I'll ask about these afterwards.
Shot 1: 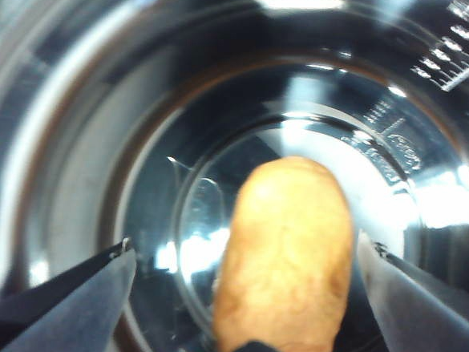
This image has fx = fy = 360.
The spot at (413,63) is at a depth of 16 centimetres.
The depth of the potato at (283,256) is 13 centimetres.
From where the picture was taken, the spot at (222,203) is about 21 centimetres away.
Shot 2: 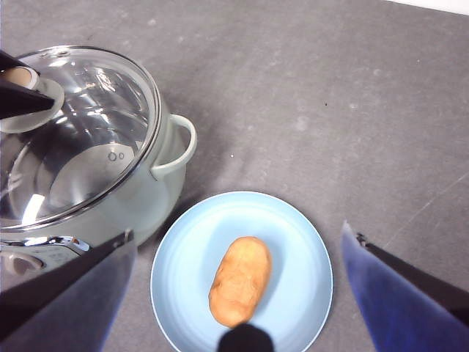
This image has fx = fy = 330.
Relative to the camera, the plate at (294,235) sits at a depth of 40 centimetres.
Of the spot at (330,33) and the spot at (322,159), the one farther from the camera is the spot at (330,33).
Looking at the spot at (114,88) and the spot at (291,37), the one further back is the spot at (291,37).
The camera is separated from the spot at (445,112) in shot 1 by 17 centimetres.
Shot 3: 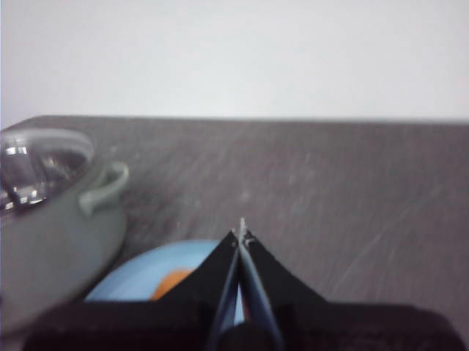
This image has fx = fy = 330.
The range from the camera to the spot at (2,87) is 97 centimetres.
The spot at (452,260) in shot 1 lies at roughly 18 centimetres from the camera.
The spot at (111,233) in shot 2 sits 34 centimetres from the camera.
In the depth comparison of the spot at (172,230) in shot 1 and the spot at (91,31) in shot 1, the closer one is the spot at (91,31) in shot 1.
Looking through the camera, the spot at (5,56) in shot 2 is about 30 centimetres away.
